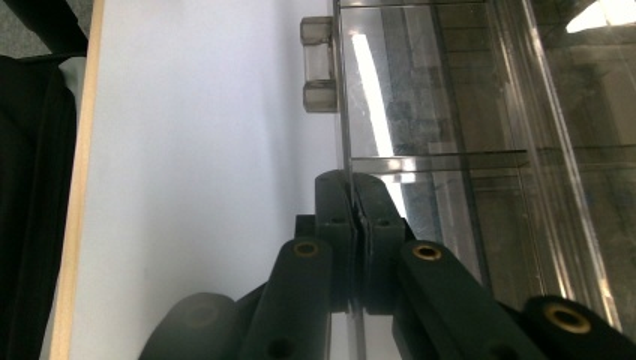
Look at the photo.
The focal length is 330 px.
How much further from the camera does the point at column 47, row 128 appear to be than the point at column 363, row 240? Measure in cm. 19.5 cm
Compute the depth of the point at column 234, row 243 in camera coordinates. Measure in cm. 17.9 cm
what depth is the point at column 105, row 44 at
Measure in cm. 20.9 cm
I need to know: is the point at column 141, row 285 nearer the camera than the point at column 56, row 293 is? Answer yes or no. Yes
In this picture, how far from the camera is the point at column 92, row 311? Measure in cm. 17.0 cm
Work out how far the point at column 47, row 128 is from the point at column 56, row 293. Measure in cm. 13.6 cm
